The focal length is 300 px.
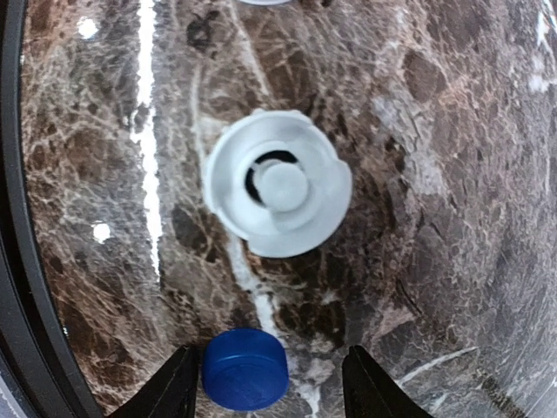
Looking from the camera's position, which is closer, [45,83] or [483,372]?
[45,83]

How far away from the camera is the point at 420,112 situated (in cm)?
8.1

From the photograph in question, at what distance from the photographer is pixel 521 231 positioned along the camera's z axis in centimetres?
9.7

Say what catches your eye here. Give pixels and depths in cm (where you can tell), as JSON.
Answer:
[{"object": "marble table", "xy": [452, 261], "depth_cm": 9.6}, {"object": "blue cap", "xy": [245, 368], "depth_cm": 8.2}, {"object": "white cap", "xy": [277, 185]}]

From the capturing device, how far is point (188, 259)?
85mm

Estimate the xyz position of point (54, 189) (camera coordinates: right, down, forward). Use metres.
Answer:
(-0.067, -0.006, 0.076)

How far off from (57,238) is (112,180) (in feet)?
0.097

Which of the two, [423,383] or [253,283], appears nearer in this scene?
[253,283]

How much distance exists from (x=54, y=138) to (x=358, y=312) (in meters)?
0.114

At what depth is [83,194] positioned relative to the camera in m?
0.077

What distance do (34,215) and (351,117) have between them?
104 mm

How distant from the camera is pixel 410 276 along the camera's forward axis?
95mm

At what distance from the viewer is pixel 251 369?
8.3 centimetres

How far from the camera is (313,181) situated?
0.081m

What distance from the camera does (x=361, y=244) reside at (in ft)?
0.294

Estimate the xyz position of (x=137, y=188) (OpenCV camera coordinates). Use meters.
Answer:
(-0.038, -0.006, 0.079)

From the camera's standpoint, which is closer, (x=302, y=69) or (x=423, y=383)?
(x=302, y=69)

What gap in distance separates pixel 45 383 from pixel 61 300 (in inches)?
2.18
